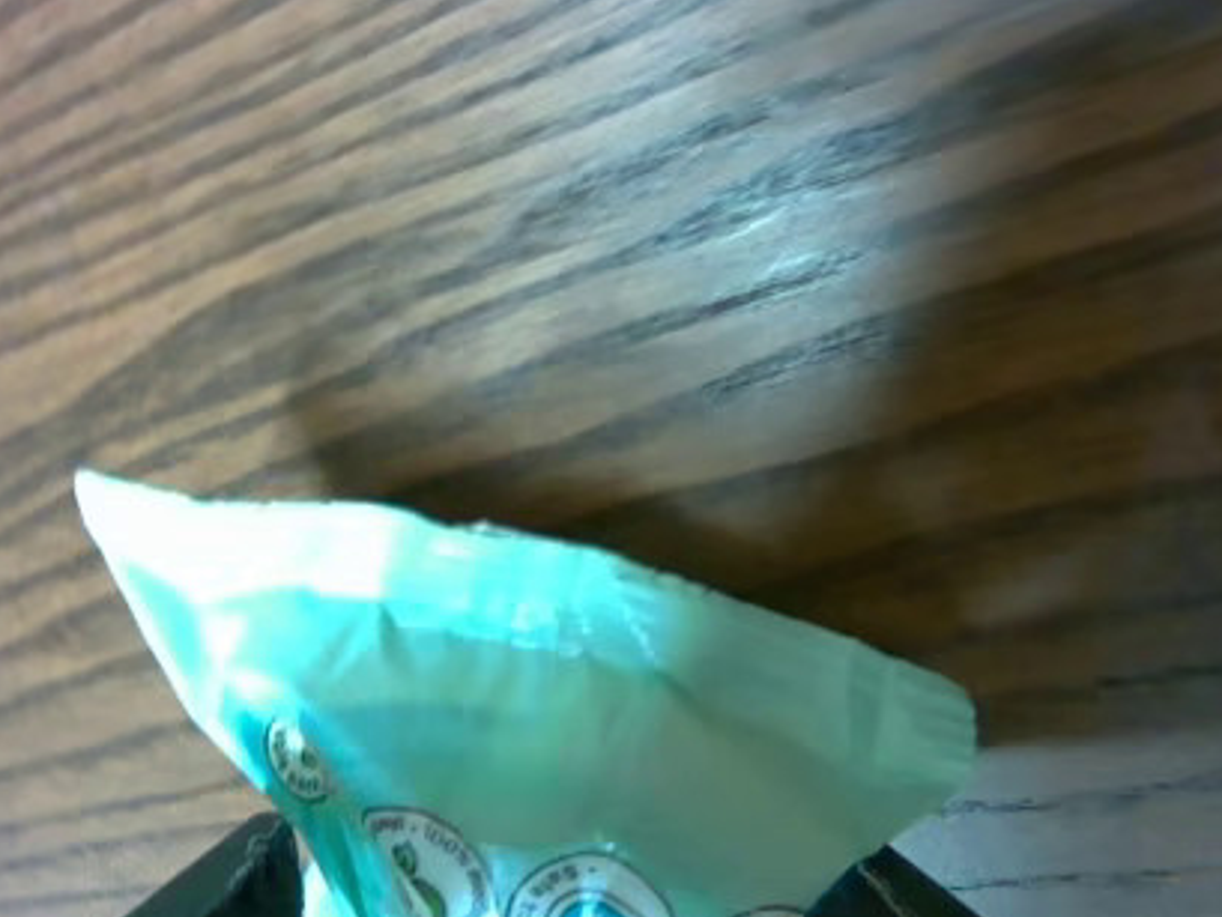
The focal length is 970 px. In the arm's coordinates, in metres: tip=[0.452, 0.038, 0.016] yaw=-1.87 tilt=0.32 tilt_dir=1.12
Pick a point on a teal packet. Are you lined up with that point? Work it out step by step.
Teal packet: pixel (581, 760)
Going straight down, the gripper lands at: (548, 871)
Gap right in the image ≈ 0.004 m
Gap up in the image ≈ 0.015 m
Image right, in the arm's axes = (cos(yaw), sin(yaw)) = (cos(-1.87), sin(-1.87)) = (-0.295, -0.956)
Image up, in the arm's axes = (-sin(yaw), cos(yaw)) = (0.956, -0.295)
Move = gap right * image right + gap up * image up = 0.004 * (-0.295, -0.956) + 0.015 * (0.956, -0.295) = (0.013, -0.008) m
Goal = tip + move = (0.452, 0.038) + (0.013, -0.008) = (0.465, 0.030) m
Distance to move = sqrt(0.013^2 + (-0.008)^2) = 0.015 m
Lined up (within 0.02 m)? 0.015 < 0.02, so yes
